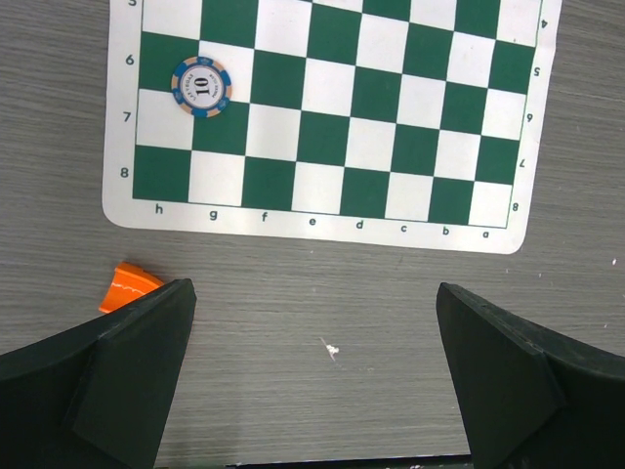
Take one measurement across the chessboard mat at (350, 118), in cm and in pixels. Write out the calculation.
Real span ≈ 33.2 cm
Endpoints: (110, 109), (541, 126)
Span in the image = √((541 − 110)² + (126 − 109)²) = 431 px
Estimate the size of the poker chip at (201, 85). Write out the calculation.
Real span ≈ 4.0 cm
Endpoints: (201, 57), (201, 117)
Span in the image = 117 − 57 = 60 px
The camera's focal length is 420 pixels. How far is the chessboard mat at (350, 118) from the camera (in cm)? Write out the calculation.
Depth = focal length × real span ÷ span in the image = 420 × 33.2 ÷ 431 = 32.4 cm
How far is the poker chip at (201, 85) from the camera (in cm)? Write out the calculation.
Depth = focal length × real span ÷ span in the image = 420 × 4.0 ÷ 60 = 28.0 cm
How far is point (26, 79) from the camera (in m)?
0.27
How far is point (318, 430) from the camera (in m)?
0.35
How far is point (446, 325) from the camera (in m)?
0.14
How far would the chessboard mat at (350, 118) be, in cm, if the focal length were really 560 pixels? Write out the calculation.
Depth = focal length × real span ÷ span in the image = 560 × 33.2 ÷ 431 = 43.1 cm
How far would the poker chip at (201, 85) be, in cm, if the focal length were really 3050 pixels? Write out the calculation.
Depth = focal length × real span ÷ span in the image = 3050 × 4.0 ÷ 60 = 203.3 cm
